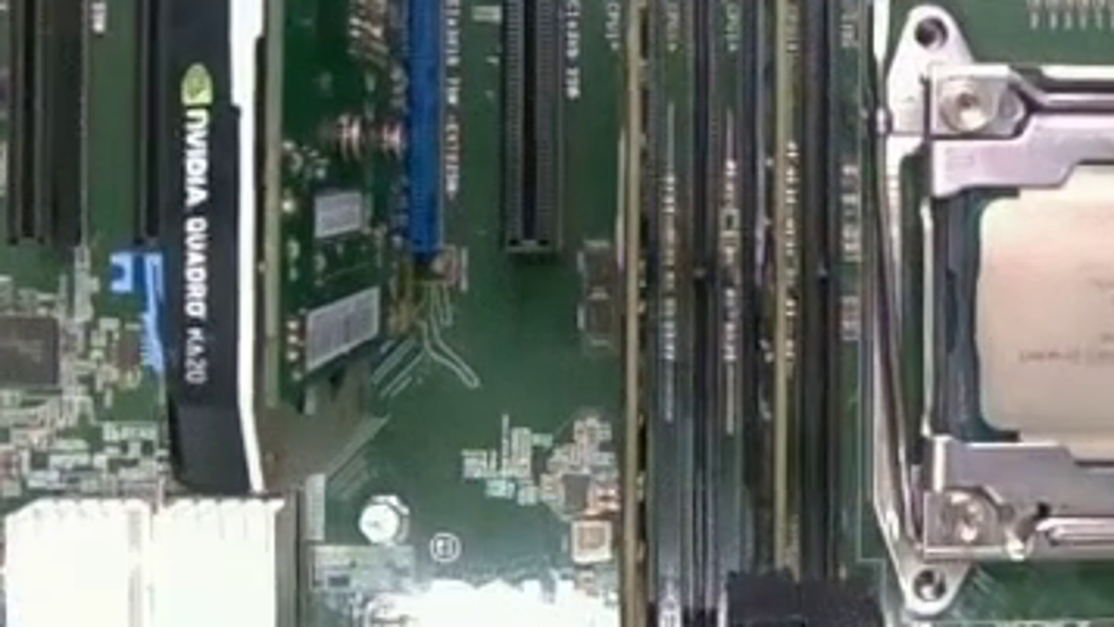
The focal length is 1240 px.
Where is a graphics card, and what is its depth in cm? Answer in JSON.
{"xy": [204, 110], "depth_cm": 14.1}
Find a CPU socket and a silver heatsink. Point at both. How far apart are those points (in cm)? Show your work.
CPU socket: at (1090, 297), depth: about 20.6 cm
Silver heatsink: at (141, 625), depth: about 19.9 cm
Gap in the image plane: about 16.4 cm
Depth gap = 20.6 - 19.9 = 0.7 cm
Straight-line distance = sqrt(gap in the image plane^2 + depth gap^2) = sqrt(16.4^2 + 0.7^2) = 16.4 cm
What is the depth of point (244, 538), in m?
0.201
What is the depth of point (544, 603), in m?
0.210
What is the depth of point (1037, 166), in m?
0.207
